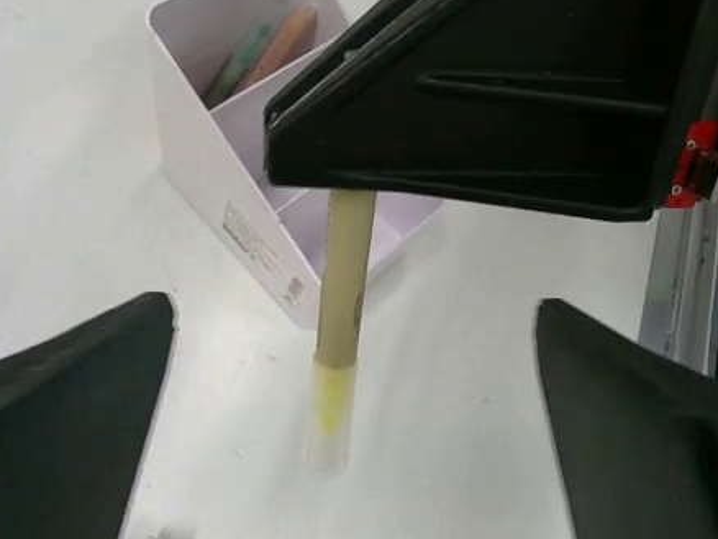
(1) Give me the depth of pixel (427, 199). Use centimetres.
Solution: Looks like 38.0 centimetres.
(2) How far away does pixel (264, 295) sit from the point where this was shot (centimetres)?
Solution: 38.1 centimetres.
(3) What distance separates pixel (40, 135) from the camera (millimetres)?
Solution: It's 381 millimetres away.
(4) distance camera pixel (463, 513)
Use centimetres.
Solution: 36.5 centimetres from the camera.
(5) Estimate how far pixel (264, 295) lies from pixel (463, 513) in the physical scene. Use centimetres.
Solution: Approximately 16.8 centimetres.
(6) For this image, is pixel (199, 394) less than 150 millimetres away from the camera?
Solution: No
